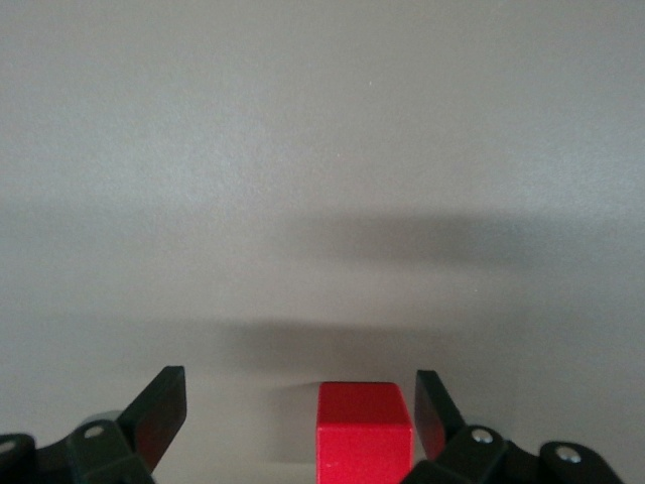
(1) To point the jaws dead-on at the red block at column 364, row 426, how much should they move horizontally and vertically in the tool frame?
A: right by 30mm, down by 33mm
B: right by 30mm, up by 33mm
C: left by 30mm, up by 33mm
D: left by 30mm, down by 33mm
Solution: A
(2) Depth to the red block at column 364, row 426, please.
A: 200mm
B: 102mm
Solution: A
